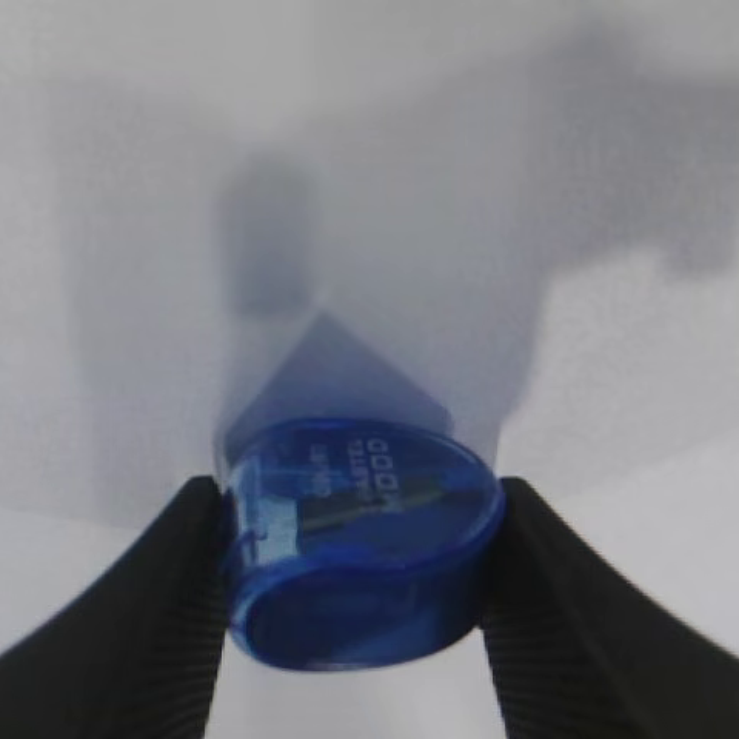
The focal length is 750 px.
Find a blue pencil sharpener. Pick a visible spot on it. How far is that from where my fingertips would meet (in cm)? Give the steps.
Where the fingertips would meet: pixel (351, 498), depth ≈ 12.1 cm
Blue pencil sharpener: pixel (364, 522), depth ≈ 10.0 cm
Forward = object depth − fingertip depth = 10.0 − 12.1 = -2.1 cm
Right of the fingertips ≈ 0.2 cm
Down from the fingertips ≈ -0.1 cm
Straight-line distance = √(forward² + right² + down²) = √((-2.1)² + 0.2² + (-0.1)²) = 2.1 cm
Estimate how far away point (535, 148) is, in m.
0.11
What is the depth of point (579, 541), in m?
0.10
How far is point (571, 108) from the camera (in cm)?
10.4
